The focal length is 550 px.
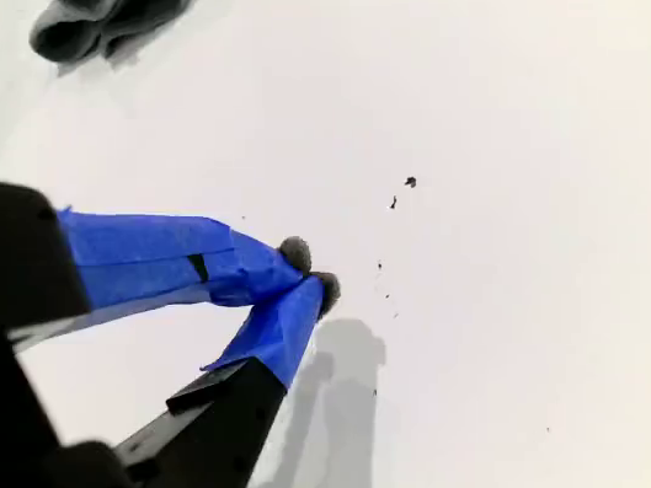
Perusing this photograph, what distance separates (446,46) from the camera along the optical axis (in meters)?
0.17

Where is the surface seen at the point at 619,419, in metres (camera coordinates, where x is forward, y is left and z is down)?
(0.114, -0.061, 0.037)

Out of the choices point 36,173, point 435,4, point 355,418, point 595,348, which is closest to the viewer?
point 595,348

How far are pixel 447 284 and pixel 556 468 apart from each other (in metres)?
0.05

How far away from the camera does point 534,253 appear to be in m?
0.13

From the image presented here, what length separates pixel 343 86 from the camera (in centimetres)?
18.5

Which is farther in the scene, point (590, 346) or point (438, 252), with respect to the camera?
point (438, 252)

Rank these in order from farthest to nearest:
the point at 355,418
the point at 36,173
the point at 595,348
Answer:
the point at 36,173 > the point at 355,418 > the point at 595,348

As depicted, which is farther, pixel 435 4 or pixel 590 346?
pixel 435 4

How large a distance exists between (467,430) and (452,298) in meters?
0.03

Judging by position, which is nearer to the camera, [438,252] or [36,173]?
[438,252]

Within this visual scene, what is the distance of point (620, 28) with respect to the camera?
0.458 feet

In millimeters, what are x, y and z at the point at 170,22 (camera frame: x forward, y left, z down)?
(255, 70, -101)

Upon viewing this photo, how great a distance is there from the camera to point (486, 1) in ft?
0.54

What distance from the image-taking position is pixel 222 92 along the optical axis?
219 millimetres

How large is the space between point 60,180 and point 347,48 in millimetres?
154

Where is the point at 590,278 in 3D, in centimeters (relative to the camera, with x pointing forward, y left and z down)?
(12.6, -6.1, 0.8)

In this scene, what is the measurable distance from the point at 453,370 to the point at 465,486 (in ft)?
0.08

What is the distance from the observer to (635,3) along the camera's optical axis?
0.14 meters

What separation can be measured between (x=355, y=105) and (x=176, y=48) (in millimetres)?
107

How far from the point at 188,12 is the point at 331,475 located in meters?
0.20

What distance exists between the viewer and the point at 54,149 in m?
0.28

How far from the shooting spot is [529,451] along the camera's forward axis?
0.400 ft
